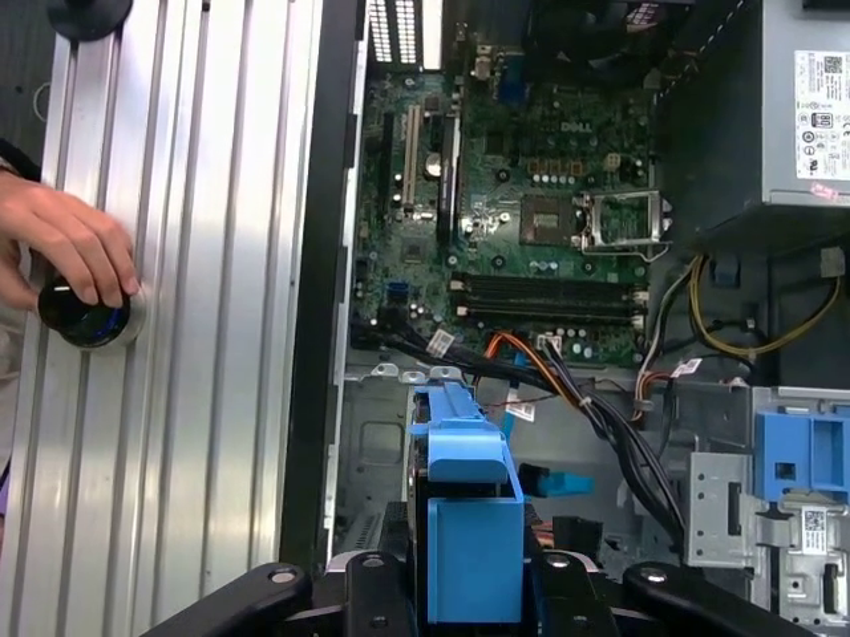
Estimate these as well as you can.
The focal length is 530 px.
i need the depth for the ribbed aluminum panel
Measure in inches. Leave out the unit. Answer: 17.6
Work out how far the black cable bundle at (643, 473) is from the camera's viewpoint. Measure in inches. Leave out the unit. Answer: 13.8
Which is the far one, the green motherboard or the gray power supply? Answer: green motherboard
